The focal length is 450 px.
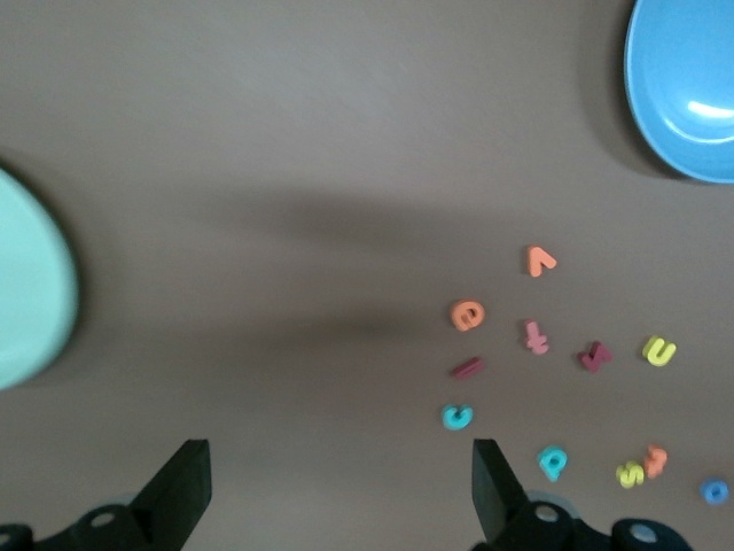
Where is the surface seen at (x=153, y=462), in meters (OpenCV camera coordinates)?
(-0.199, 0.166, 0.403)

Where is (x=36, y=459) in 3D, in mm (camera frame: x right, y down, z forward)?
(-298, 159, 392)

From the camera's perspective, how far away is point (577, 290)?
386mm

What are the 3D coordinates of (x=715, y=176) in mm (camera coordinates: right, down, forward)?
(269, -82, 344)

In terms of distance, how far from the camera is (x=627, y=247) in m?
0.378

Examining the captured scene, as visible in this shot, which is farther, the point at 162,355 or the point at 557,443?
the point at 557,443

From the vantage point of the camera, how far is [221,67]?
31.3 cm

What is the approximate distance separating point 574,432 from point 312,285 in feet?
0.960

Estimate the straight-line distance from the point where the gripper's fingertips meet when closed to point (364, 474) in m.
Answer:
0.290

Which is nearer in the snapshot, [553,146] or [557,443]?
[553,146]

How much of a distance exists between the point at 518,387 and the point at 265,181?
0.945 feet

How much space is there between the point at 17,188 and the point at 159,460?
25.4cm

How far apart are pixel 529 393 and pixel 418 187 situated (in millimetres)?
219

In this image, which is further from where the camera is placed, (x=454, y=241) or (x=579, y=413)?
(x=579, y=413)

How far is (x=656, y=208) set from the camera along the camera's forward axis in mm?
370

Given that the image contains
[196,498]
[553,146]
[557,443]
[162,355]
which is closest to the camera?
[196,498]

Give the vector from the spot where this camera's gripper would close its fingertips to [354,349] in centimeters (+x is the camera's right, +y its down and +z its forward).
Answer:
(-0.3, -0.2, 22.2)

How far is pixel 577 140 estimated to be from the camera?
0.348m

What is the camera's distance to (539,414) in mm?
422

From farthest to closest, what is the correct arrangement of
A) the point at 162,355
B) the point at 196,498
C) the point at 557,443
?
1. the point at 557,443
2. the point at 162,355
3. the point at 196,498

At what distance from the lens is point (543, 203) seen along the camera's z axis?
36.1cm

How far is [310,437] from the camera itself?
1.341ft

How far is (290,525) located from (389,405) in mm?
163

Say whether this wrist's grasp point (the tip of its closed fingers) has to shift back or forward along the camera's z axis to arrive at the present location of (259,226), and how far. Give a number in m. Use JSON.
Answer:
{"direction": "forward", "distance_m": 0.184}

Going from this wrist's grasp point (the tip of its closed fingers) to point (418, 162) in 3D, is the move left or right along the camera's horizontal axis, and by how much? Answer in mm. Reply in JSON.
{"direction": "right", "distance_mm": 47}

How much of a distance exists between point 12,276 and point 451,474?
413 millimetres

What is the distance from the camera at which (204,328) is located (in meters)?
0.369
